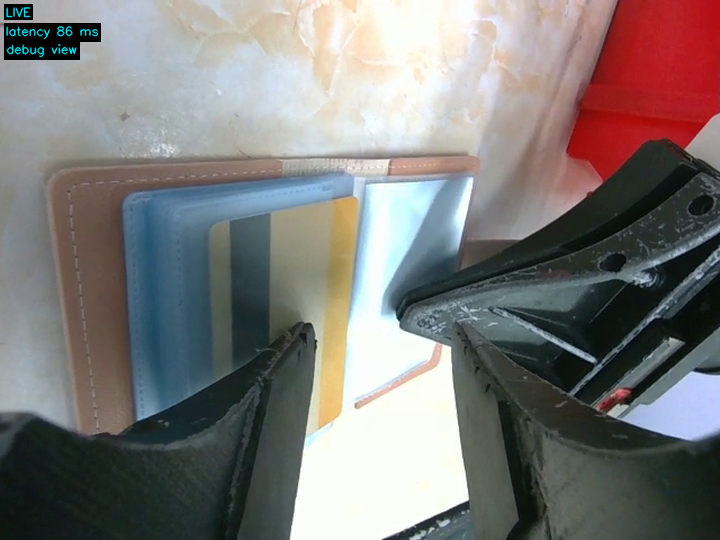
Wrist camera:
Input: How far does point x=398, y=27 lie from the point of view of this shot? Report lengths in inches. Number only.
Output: 6.1
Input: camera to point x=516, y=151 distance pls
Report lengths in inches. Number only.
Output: 9.4
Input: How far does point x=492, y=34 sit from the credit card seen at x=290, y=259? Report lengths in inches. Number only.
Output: 5.1
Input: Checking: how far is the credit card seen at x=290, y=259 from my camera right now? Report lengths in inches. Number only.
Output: 5.6
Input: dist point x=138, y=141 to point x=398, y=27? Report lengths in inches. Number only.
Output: 3.6
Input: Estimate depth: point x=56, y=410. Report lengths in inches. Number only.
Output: 4.6
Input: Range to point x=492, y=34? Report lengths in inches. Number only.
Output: 7.6
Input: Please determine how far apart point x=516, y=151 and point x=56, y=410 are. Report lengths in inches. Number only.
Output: 8.4
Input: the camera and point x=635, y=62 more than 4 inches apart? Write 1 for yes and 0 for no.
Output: 1
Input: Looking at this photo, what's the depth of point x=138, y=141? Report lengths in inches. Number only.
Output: 4.4
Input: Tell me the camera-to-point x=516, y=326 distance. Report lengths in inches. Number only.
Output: 7.6
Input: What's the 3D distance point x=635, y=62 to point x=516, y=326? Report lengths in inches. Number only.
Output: 6.8
